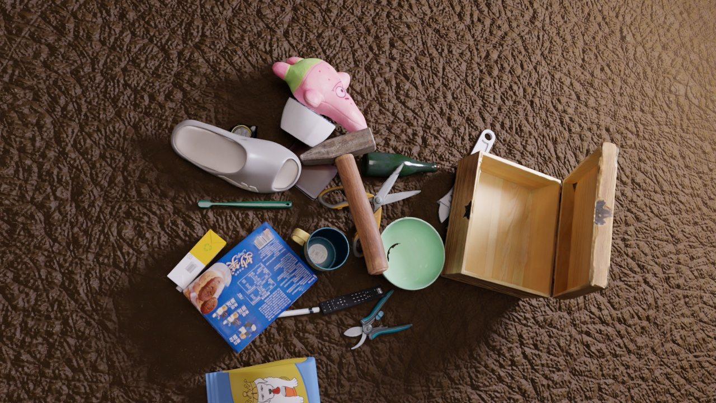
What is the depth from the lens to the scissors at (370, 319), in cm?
107.5
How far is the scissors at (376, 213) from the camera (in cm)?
109.8
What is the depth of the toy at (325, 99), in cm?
110.3
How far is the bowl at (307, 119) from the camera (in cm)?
108.0
